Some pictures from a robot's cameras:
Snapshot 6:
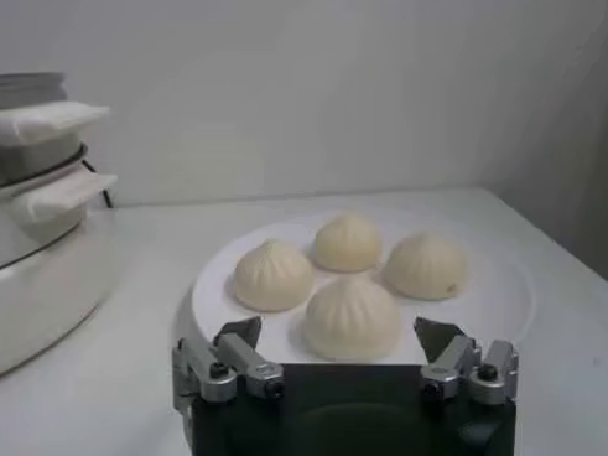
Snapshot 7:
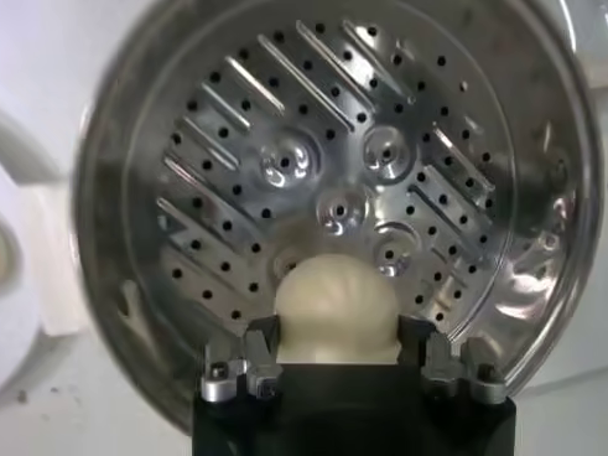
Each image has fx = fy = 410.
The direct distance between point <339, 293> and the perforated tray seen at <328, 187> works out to 8 cm.
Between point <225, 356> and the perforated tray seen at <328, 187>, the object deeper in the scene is the perforated tray seen at <328, 187>.
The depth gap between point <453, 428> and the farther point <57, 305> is 8 cm.
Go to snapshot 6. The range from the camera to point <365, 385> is 15 cm.
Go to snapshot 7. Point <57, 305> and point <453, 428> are 20 cm apart.
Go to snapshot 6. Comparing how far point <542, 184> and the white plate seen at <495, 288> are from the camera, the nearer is the white plate seen at <495, 288>.
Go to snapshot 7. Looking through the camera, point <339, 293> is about 23 cm away.
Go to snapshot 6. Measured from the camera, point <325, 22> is 57 cm away.
